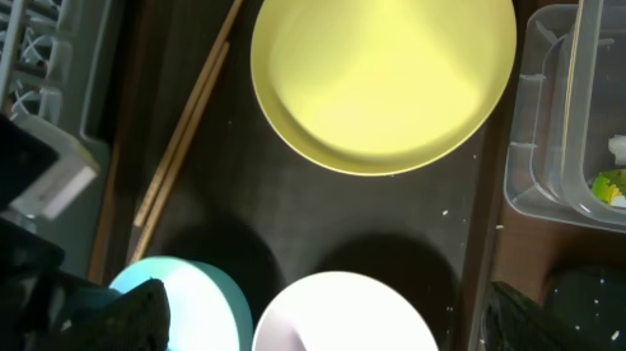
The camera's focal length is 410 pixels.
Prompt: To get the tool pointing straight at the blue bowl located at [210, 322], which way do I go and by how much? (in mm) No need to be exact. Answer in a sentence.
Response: The gripper is lined up with the blue bowl once it moves 88 mm to the left and 176 mm down.

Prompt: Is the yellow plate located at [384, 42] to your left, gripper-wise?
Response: no

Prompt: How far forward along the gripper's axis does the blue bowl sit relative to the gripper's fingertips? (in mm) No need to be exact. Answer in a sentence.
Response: The forward offset of the blue bowl from the gripper's fingertips along the gripper's pointing direction is 173 mm.

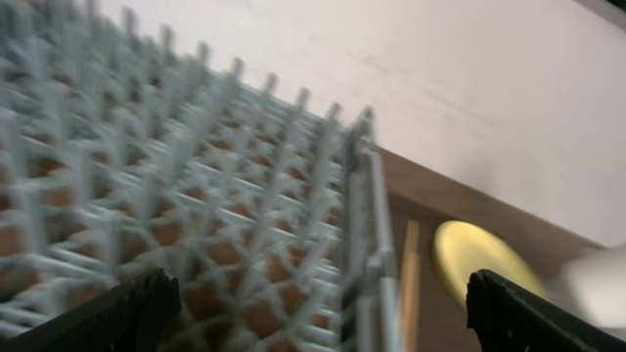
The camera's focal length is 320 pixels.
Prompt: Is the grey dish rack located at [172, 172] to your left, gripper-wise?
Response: yes

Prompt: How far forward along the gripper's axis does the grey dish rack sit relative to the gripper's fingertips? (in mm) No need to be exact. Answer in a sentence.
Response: The forward offset of the grey dish rack from the gripper's fingertips along the gripper's pointing direction is 240 mm.

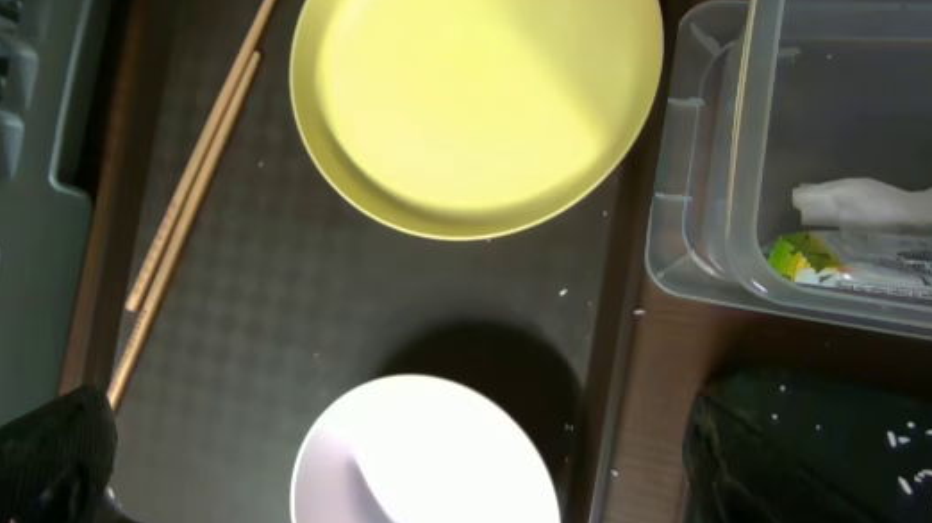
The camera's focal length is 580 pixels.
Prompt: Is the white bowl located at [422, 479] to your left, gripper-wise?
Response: no

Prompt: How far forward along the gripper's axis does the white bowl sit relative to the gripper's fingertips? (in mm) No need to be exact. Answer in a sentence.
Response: The forward offset of the white bowl from the gripper's fingertips along the gripper's pointing direction is 142 mm.

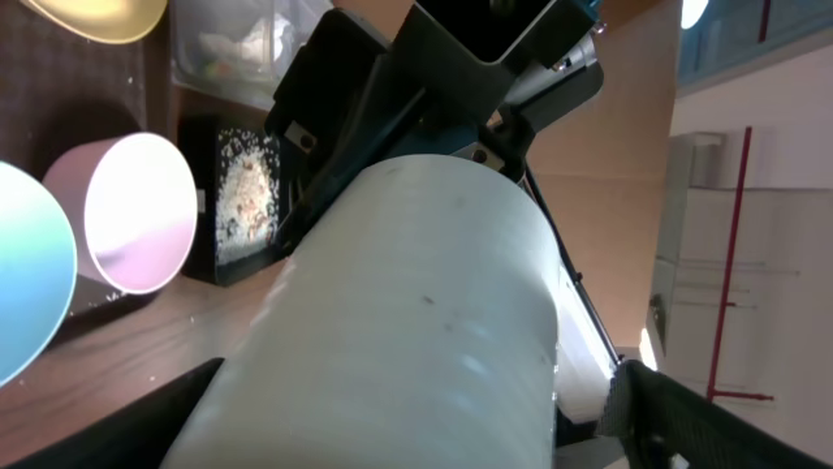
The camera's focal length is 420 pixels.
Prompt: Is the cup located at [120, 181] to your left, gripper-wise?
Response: yes

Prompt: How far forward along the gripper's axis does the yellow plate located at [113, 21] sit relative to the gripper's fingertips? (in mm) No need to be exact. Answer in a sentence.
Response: The forward offset of the yellow plate from the gripper's fingertips along the gripper's pointing direction is 288 mm.

